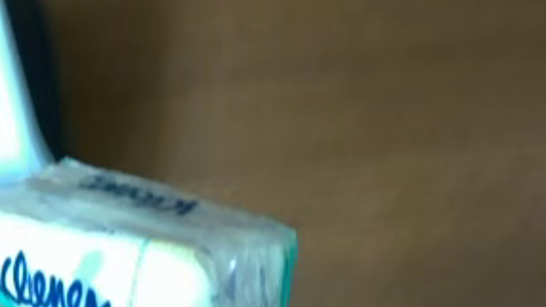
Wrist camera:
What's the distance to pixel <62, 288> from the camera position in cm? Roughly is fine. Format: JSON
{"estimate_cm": 8}
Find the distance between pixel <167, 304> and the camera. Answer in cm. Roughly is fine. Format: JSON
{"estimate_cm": 7}
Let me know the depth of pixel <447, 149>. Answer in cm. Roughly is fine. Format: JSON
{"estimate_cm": 26}
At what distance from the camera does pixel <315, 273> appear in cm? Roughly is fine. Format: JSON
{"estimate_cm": 25}
